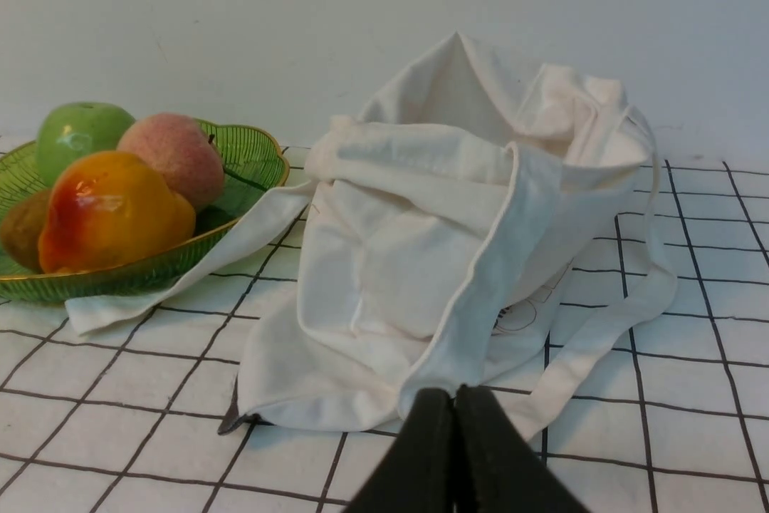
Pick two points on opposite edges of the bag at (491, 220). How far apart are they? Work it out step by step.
True span ≈ 28.5 cm
Edge pixels: (284, 426), (623, 91)
Span in the image = √((623 − 284)² + (426 − 91)²) = 477 px
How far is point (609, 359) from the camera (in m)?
0.357
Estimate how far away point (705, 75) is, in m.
0.505
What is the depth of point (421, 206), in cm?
31.1
